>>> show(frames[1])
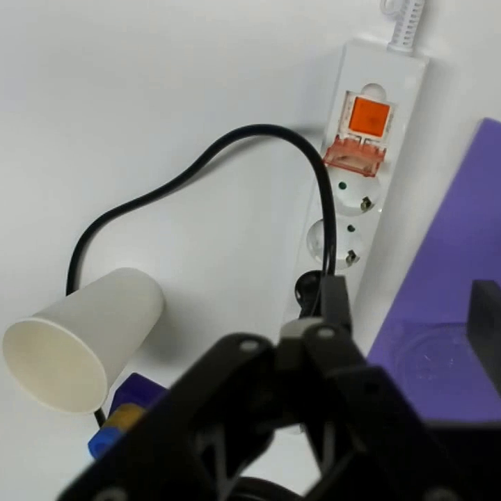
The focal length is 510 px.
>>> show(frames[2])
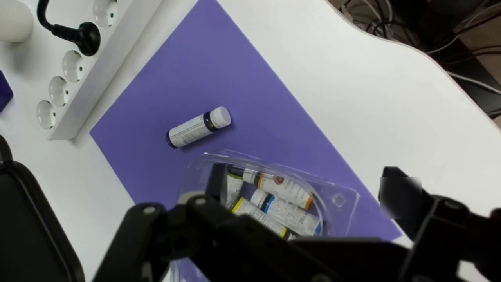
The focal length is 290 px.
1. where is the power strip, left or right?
left
